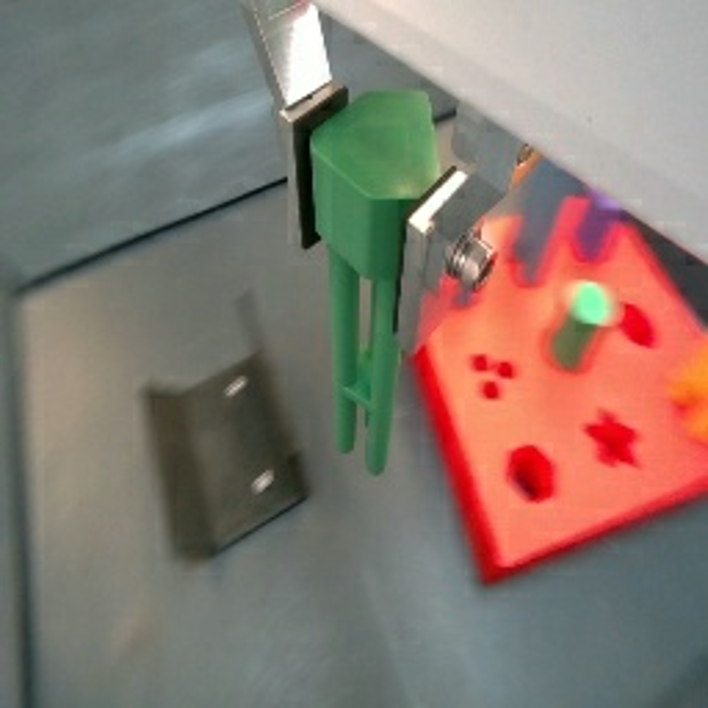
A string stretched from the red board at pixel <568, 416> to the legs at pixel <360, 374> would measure 218 mm.
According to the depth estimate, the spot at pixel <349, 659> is 313 mm from the camera.
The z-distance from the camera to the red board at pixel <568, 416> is 335 mm.
